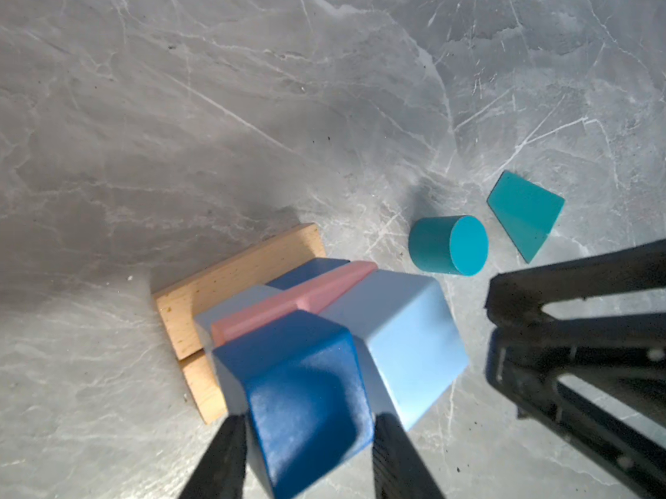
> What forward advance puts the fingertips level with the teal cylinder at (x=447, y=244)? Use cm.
Estimated 11.2 centimeters.
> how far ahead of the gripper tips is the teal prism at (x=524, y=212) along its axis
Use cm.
16.4 centimeters forward.
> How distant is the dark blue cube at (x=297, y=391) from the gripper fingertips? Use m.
The gap is 0.012 meters.
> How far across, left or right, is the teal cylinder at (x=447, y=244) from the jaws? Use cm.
7.2 centimeters right to line up with the teal cylinder at (x=447, y=244).
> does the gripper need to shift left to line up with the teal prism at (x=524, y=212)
No.
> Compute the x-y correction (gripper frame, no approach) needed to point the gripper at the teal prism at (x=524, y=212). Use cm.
In the end effector's frame, pointing the fingers straight at the teal prism at (x=524, y=212) calls for a shift of 14.0 centimeters right and 2.6 centimeters down.
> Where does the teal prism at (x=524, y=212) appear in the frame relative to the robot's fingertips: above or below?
In the frame, the teal prism at (x=524, y=212) is above the robot's fingertips.
